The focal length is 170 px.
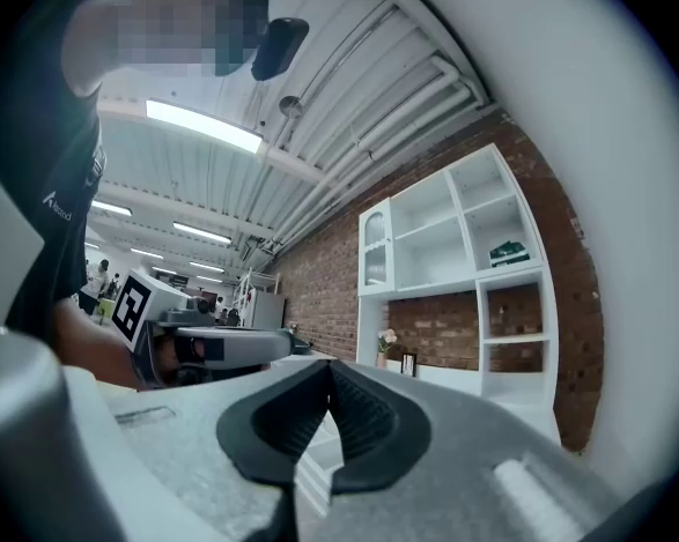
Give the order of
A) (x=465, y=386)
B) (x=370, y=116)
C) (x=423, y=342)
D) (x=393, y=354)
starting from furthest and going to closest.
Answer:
(x=370, y=116) → (x=393, y=354) → (x=423, y=342) → (x=465, y=386)

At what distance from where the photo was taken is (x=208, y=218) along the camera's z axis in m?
3.003

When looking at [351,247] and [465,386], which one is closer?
[465,386]

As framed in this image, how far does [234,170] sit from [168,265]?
15.296 feet

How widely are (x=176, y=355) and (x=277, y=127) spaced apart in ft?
7.395

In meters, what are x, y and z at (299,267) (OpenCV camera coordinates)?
(-0.719, -0.062, 3.061)

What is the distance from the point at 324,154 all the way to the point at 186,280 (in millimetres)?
5789

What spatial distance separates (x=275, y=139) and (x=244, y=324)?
2.905 metres

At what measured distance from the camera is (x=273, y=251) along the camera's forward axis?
387.4 centimetres

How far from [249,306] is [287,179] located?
219.3 cm

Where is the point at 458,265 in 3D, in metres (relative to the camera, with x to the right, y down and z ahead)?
(0.714, -0.035, 0.945)

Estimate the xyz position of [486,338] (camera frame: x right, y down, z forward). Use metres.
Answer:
(0.643, 0.291, 0.615)

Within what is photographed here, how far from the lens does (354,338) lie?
161.3 centimetres

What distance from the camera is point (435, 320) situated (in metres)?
1.046

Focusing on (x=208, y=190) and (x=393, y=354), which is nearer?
(x=393, y=354)

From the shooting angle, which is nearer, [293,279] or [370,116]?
[370,116]

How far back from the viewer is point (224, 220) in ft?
10.457

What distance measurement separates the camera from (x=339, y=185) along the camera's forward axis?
6.264 ft

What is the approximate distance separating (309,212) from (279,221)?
1.274m

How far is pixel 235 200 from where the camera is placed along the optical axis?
9.168 feet

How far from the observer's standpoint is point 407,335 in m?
1.172

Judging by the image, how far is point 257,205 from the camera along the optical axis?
2920 mm

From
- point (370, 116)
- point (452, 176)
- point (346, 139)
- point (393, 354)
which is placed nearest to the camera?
point (452, 176)
